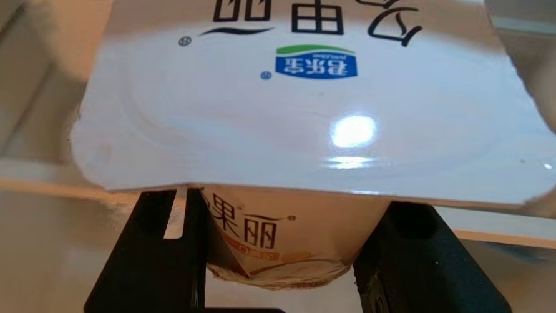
**Depth to the surface at (542, 85), please. Give it in cm.**
About 16.9 cm.

**Determine whether the surface at (75, 305) is located at a distance greater than 51 cm from the camera. (yes/no)**
No.

**Give me the depth of the surface at (550, 296). Give it in cm.**
About 24.7 cm.

**Compute the depth of the surface at (100, 15) in camera coordinates. Give it in cm.**
About 12.3 cm.

**Looking at this photo, would you say the surface at (79, 60) is nearer to the camera than the surface at (529, 305)? (yes/no)**
Yes.

**Tell me how far into the scene the surface at (63, 309) sits, measured from the camera. Give it in cm.**
About 23.5 cm.

**Estimate, in the real 3D scene, the distance from the surface at (542, 85) to the surface at (100, 15). Give it in cm.**
About 16.8 cm.

**Judging from the image, how far is the surface at (75, 305) from the surface at (550, 296), in cm?**
About 27.5 cm.

